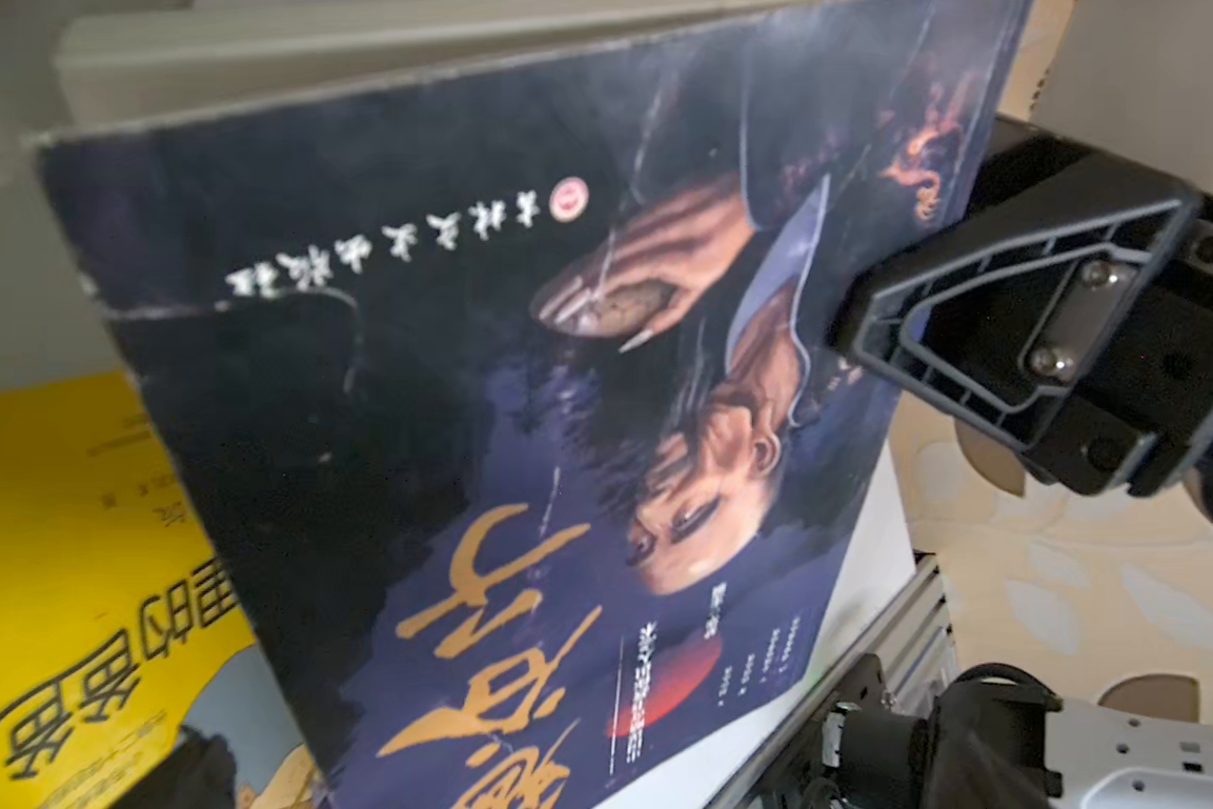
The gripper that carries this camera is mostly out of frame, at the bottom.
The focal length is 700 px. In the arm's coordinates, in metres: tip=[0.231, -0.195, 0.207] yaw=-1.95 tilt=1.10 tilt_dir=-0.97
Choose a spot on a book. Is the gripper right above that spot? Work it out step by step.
Book: pixel (470, 281)
Going straight down, the gripper lands at: (354, 746)
Gap right in the image ≈ -0.027 m (measured in the arm's xy plane; from this camera angle, the point appears right of the landing spot)
Gap up in the image ≈ 0.059 m
Image right, in the arm's axes = (cos(yaw), sin(yaw)) = (cos(-1.95), sin(-1.95)) = (-0.370, -0.929)
Image up, in the arm's axes = (-sin(yaw), cos(yaw)) = (0.929, -0.370)
Move = gap right * image right + gap up * image up = -0.027 * (-0.370, -0.929) + 0.059 * (0.929, -0.370) = (0.065, 0.003) m
Goal = tip + move = (0.231, -0.195) + (0.065, 0.003) = (0.296, -0.192) m
Length of the move = sqrt(0.065^2 + 0.003^2) = 0.065 m
Lined up (within 0.02 m)? 0.065 >= 0.02, so no
